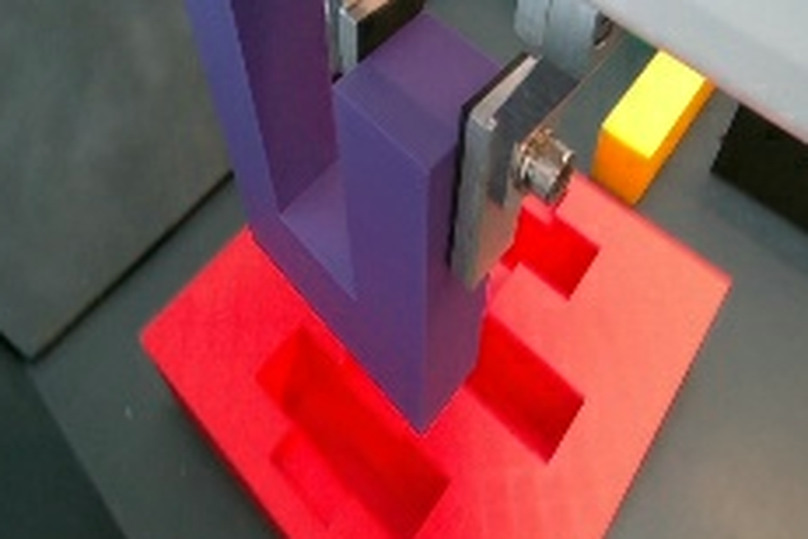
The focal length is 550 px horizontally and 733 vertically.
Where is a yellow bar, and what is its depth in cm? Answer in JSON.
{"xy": [645, 127], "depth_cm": 37.4}
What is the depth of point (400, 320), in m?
0.16
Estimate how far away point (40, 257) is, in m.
0.35
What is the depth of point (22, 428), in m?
0.30
